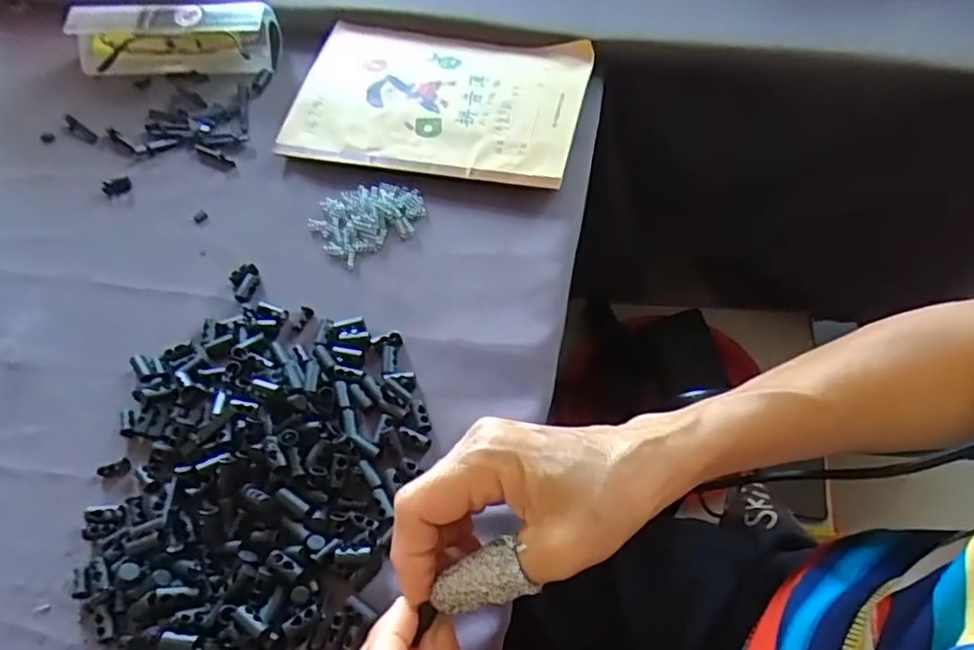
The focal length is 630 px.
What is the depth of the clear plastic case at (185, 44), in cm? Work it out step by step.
Edge pixels: (64, 33), (280, 30)
Physical size ≈ 16.9 cm
Size in the image = √((280 − 64)² + (33 − 30)²) = 216 px
Depth = focal length × physical size ÷ size in the image = 630 × 16.9 ÷ 216 = 49.3 cm
